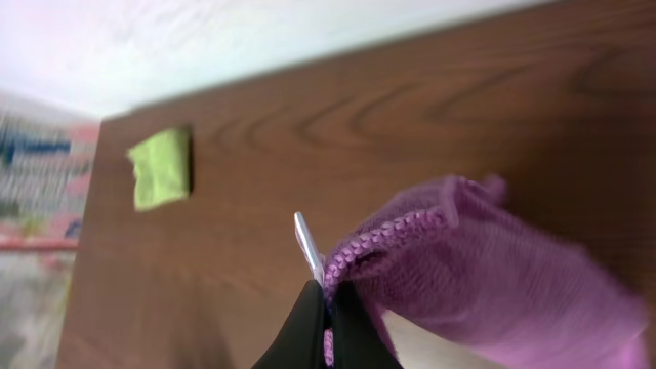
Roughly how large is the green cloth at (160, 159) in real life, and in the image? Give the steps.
Physical size ≈ 13.1 cm
Edges: (157, 133), (166, 202)
Size in the image = √((166 − 157)² + (202 − 133)²) = 70 px
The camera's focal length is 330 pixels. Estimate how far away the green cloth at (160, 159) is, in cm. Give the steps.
Depth = focal length × physical size ÷ size in the image = 330 × 13.1 ÷ 70 = 61.8 cm
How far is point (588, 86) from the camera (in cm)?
30.5
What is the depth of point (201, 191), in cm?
60.1
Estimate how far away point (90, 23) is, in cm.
51.6
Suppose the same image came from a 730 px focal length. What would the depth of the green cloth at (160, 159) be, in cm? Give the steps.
Depth = focal length × physical size ÷ size in the image = 730 × 13.1 ÷ 70 = 136.6 cm
